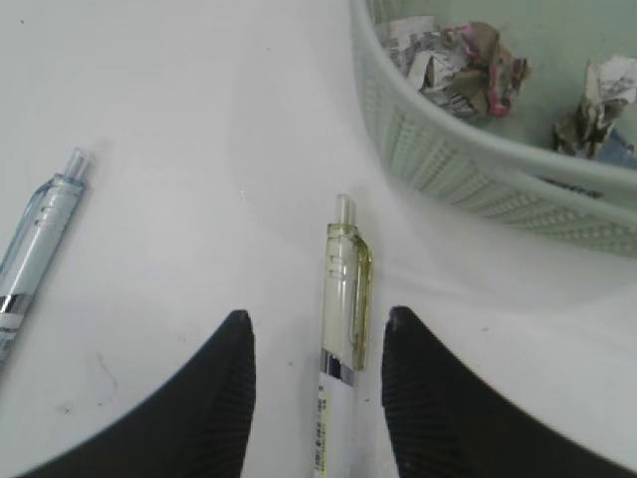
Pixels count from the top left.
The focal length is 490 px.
Please report the distance between the lens and the point at (456, 332). [m] A rough figure will do.
approximately 0.17 metres
Depth reading at the point at (57, 75)? [m] A rough figure will do.
approximately 0.19 metres
Could you estimate how far the point at (5, 320) is from the camera? [m] A rough figure will do.
approximately 0.17 metres
Relative to the camera, is the point at (452, 42) farther off than the point at (293, 73)? Write 1 for yes and 0 for no.
0
How far into the scene is the point at (540, 272), counting from the camera? [m] A rough figure will do.
approximately 0.17 metres
What's the camera's distance to the point at (425, 172)? [m] A rough figure will do.
approximately 0.13 metres
